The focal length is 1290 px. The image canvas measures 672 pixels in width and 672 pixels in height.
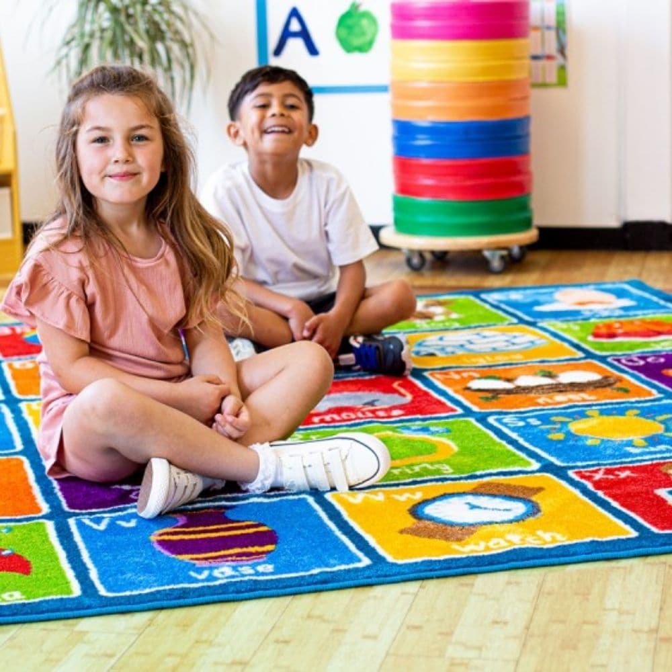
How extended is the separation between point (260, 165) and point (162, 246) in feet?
2.06

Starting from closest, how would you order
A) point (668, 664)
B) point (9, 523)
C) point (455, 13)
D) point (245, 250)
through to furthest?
point (668, 664)
point (9, 523)
point (245, 250)
point (455, 13)

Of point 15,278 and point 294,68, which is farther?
point 294,68

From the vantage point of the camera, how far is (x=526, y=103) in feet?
10.9

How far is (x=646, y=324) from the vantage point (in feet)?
8.73

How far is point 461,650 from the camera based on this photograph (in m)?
1.26

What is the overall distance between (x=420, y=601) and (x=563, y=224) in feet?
8.06

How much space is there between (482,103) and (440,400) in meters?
1.30

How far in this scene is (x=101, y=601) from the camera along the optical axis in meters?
1.37

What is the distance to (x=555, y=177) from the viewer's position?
3.65m

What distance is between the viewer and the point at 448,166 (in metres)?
3.27

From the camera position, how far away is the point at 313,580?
1.41m

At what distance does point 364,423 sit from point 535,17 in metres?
1.91

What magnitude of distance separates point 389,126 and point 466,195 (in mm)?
527

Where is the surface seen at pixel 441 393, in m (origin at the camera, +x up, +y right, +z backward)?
(-0.10, 0.18, -2.19)

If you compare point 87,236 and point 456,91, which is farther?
point 456,91

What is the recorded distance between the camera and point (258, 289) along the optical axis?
7.74 feet

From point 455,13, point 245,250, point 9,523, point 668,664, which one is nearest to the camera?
point 668,664

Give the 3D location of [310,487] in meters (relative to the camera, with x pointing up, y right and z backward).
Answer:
(-0.20, -0.03, -1.70)

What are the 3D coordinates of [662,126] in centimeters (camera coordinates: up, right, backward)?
(58, 90, -354)

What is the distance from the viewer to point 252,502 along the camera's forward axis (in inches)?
65.2

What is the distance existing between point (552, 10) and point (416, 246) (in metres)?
0.79

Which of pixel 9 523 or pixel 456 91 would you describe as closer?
pixel 9 523
